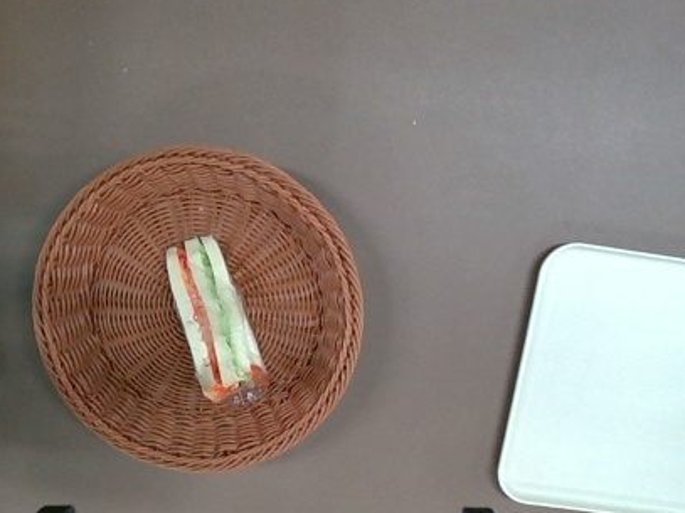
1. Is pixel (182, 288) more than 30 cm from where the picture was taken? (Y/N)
Y.
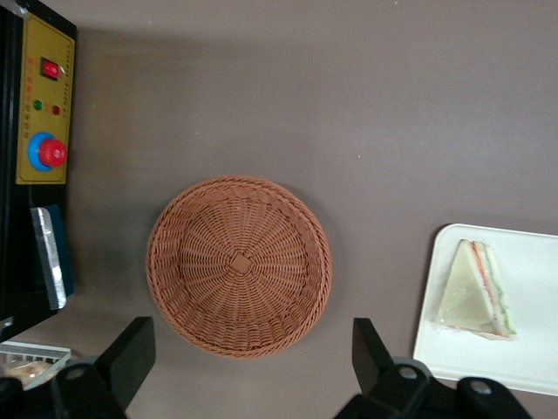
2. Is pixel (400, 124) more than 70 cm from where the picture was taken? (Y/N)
N.
